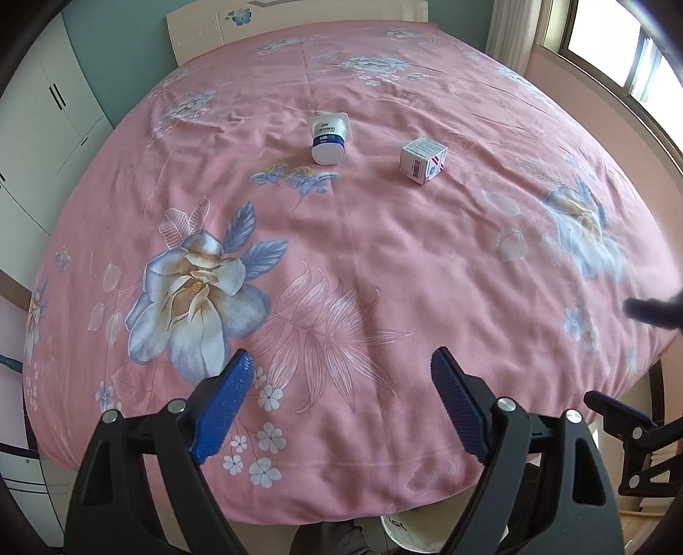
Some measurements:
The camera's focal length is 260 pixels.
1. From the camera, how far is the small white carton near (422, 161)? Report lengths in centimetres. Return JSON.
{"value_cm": 30.3}
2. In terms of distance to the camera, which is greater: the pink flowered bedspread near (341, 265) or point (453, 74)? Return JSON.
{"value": "point (453, 74)"}
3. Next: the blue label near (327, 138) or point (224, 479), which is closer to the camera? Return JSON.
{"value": "point (224, 479)"}
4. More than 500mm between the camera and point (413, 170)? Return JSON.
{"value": false}
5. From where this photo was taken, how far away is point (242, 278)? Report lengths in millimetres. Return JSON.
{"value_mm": 284}
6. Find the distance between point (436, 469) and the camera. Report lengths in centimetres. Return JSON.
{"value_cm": 19.6}
